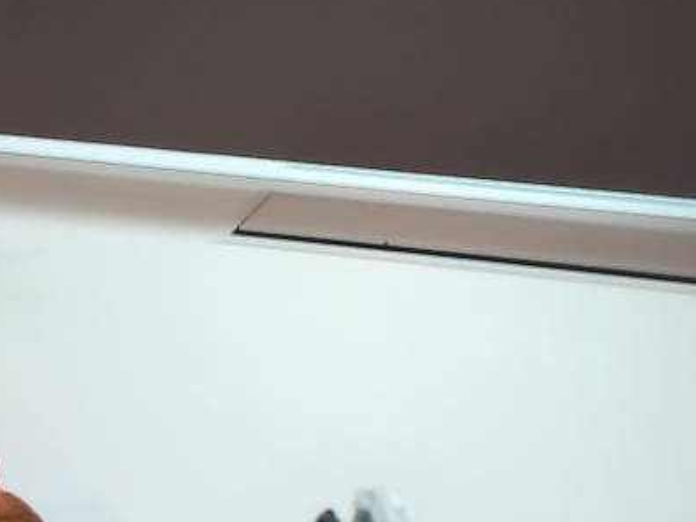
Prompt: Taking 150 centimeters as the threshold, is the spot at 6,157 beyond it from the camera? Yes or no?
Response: no

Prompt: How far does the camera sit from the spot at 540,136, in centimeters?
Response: 67.3 centimeters

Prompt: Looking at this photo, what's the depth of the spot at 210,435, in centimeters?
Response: 41.0 centimeters

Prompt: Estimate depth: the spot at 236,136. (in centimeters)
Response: 74.1 centimeters

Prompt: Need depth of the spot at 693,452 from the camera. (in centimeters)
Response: 39.2 centimeters

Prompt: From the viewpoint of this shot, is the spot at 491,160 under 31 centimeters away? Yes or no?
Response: no

